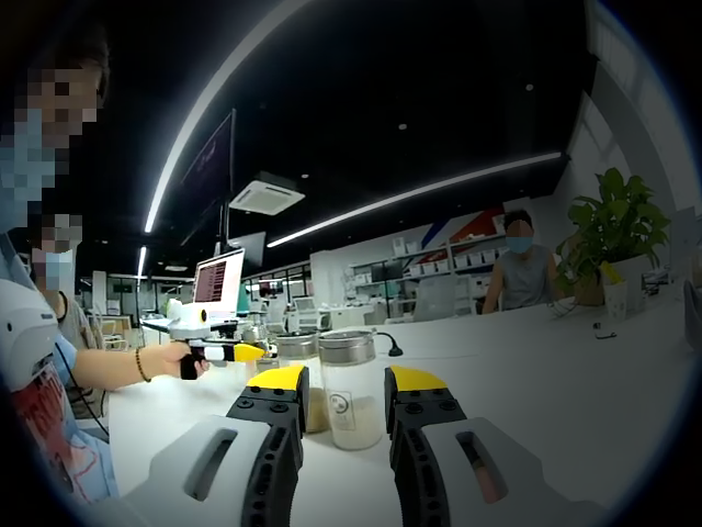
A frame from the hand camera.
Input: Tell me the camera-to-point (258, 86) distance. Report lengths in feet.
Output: 5.0 ft
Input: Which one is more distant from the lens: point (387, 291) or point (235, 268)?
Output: point (387, 291)
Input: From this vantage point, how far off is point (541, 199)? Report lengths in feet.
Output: 12.2 ft
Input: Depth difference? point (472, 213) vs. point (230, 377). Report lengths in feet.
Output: 14.3 ft
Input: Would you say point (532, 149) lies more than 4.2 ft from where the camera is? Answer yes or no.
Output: yes
